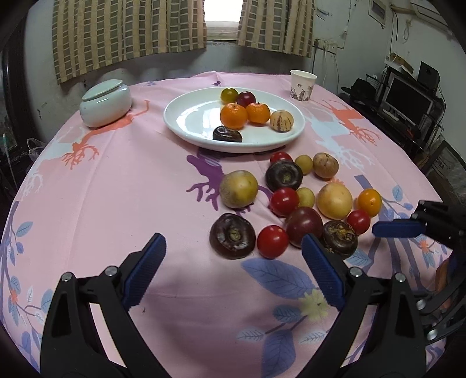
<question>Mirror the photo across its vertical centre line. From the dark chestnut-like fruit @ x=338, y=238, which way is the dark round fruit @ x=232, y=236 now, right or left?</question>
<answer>right</answer>
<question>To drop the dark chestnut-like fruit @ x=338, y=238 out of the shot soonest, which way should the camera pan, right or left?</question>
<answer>left</answer>
